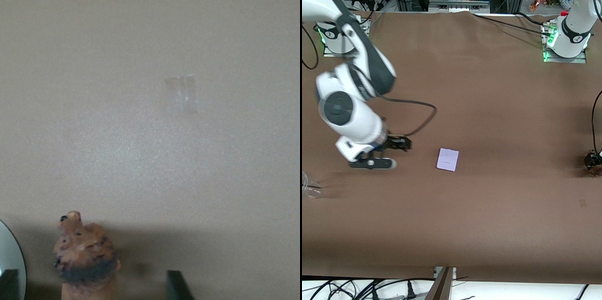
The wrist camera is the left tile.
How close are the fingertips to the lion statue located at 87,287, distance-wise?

0.021 metres

